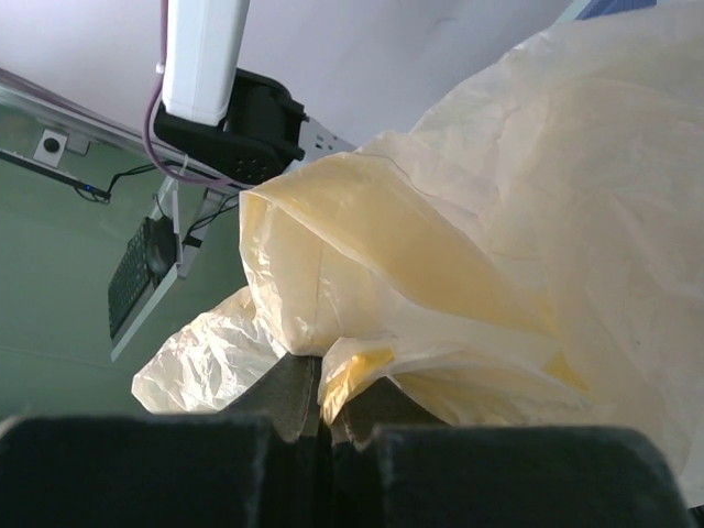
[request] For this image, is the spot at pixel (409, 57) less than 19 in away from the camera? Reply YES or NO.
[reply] NO
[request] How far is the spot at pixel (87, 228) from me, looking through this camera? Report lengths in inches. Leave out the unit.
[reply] 41.2
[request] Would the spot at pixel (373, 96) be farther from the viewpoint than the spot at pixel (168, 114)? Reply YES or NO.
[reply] YES
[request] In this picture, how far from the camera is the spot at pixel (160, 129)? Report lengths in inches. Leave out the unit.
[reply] 16.2
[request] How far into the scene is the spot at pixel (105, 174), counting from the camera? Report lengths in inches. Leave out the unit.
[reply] 32.4
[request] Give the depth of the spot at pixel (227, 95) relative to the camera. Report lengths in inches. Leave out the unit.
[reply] 15.7
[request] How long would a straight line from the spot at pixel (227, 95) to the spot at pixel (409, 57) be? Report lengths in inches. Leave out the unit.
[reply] 18.5
